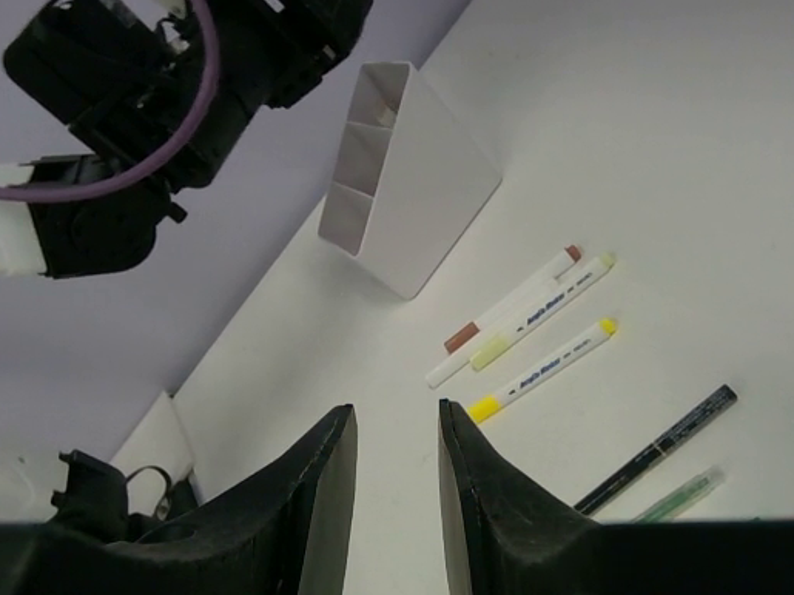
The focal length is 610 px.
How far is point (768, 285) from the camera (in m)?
0.33
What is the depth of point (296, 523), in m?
0.08
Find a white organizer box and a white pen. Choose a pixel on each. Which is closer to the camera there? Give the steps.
White organizer box: pixel (412, 178), depth ≈ 49.1 cm
White pen: pixel (574, 282), depth ≈ 42.1 cm
Compare the depths: 42.1 < 49.1
Closer to the camera: white pen
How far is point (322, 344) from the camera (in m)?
0.60
